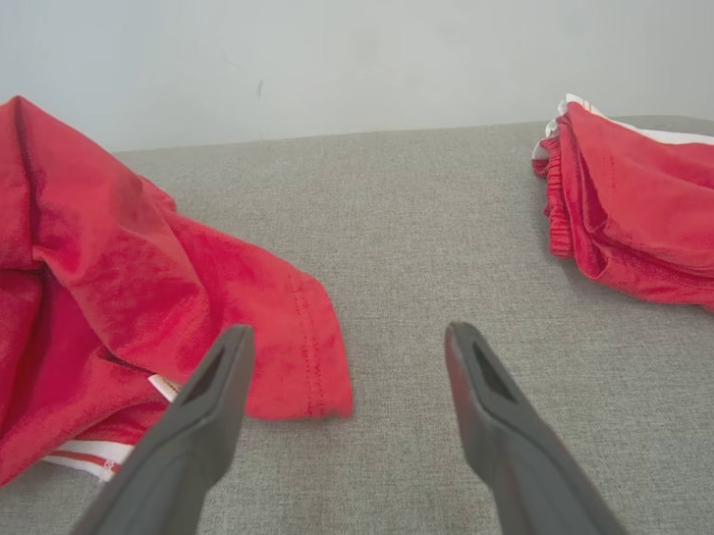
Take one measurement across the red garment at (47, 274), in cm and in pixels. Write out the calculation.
Actual span ≈ 14.1 cm
Opposite edges: (12, 100), (81, 441)
Apparent span = √((81 - 12)² + (441 - 100)²) = 348 px
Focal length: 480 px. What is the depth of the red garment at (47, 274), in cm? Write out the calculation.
Depth = focal length · actual span / apparent span = 480 · 14.1 / 348 = 19.4 cm
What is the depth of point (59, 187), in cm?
19.5
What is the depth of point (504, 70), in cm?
54.9
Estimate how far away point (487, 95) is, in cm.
56.7
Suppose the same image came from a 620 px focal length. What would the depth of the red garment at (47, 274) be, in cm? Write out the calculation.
Depth = focal length · actual span / apparent span = 620 · 14.1 / 348 = 25.1 cm
